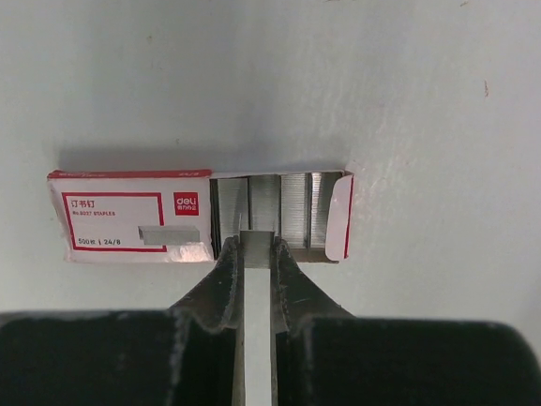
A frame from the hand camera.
Prompt: How far does the spot at (55, 256) lie from the point of view of this shot?
1. 8cm
2. 4cm
3. 37cm
4. 17cm
Response: 4.

Prompt: How far is the spot at (407, 8) away from the spot at (82, 163)?
1. 7cm
2. 14cm
3. 4cm
4. 29cm
Response: 2.

Prompt: So how far away from us is the spot at (488, 145) in this picture?
1. 15cm
2. 9cm
3. 24cm
Response: 1.

Prompt: What's the distance from my viewpoint to the spot at (142, 304)?
1. 5cm
2. 12cm
3. 8cm
4. 18cm
Response: 4.

Prompt: Distance of the spot at (369, 326) from the lens?
1. 3cm
2. 2cm
Response: 1.

Prompt: What's the camera depth reading for the spot at (263, 136)?
1. 15cm
2. 21cm
3. 30cm
4. 42cm
Response: 1.

